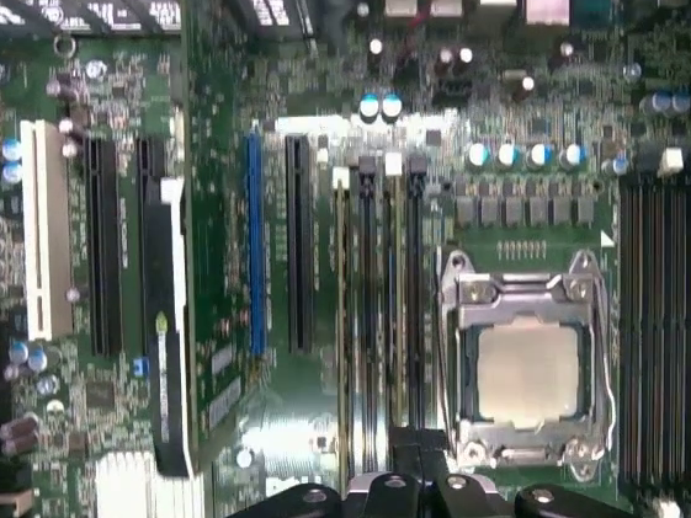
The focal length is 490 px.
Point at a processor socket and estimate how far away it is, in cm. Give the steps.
Position in the image: (525, 393)
Edges: (526, 273), (526, 464)
Apparent span = 464 - 273 = 191 px
True span ≈ 8.3 cm
Distance = focal length · true span / apparent span = 490 · 8.3 / 191 = 21.3 cm
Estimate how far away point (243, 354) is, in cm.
18.7
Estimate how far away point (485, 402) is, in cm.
20.7
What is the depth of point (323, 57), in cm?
20.7
